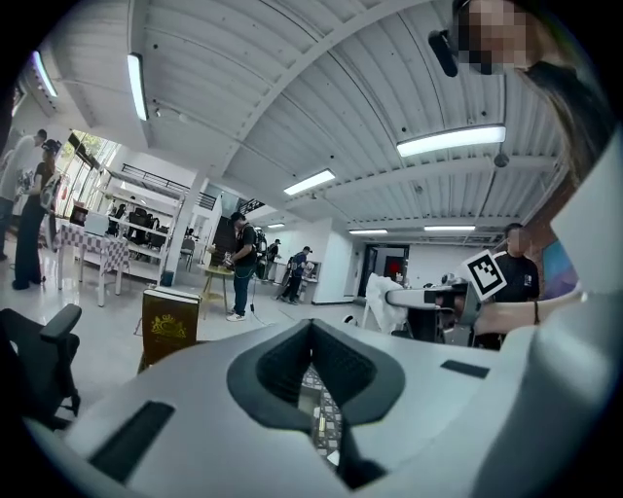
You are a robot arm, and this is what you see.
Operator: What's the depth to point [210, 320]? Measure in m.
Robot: 1.705
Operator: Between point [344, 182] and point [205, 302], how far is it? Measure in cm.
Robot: 319.9
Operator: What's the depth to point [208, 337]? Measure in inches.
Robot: 51.5
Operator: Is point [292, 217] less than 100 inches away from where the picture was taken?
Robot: No.
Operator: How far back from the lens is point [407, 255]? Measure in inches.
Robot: 191.2
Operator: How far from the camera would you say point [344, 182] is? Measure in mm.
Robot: 2789
